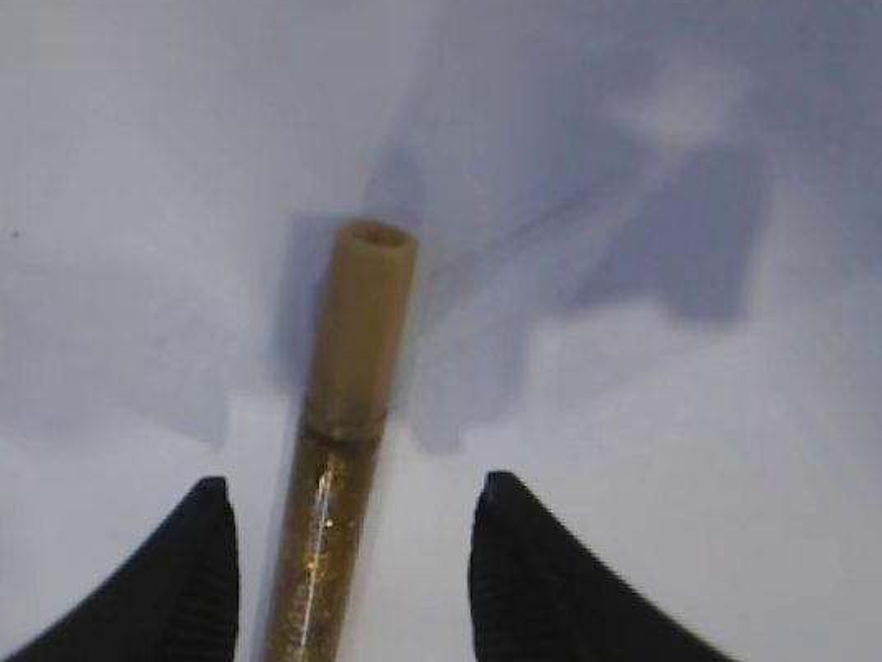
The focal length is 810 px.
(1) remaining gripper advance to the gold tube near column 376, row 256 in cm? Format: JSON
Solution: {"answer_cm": 1.0}
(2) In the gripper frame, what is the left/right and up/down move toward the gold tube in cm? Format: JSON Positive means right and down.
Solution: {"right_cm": 0.4, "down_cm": -3.5}
